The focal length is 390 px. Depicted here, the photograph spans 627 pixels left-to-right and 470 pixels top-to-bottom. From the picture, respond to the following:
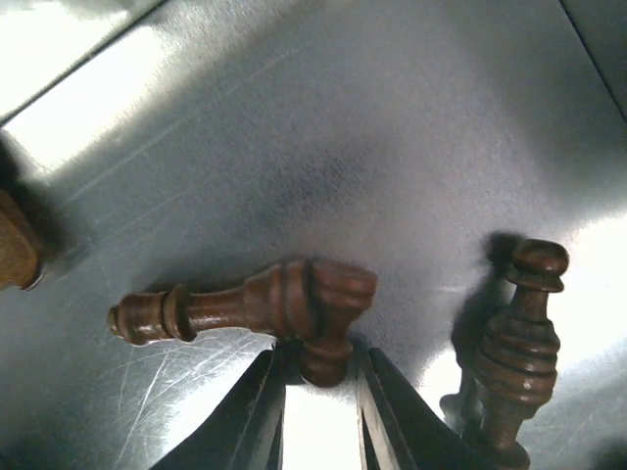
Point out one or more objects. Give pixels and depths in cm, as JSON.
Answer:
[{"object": "tray floor", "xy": [323, 117], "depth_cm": 9.0}]

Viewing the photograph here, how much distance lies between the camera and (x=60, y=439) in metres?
0.106

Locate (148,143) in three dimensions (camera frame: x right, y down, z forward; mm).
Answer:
(-39, -23, 93)

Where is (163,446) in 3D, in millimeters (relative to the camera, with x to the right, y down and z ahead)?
(-40, 58, 104)

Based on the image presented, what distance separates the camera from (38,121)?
0.094 m

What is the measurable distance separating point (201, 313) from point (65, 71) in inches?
2.61

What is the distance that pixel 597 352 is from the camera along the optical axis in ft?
0.308

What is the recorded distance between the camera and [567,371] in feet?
0.311

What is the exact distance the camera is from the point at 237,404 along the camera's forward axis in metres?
0.065

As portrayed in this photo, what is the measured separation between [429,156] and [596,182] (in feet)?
0.128

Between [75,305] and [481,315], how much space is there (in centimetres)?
10.4

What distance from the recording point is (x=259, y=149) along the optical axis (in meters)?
0.092

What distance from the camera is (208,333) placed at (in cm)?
9.9

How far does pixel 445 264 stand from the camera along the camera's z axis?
0.093 m
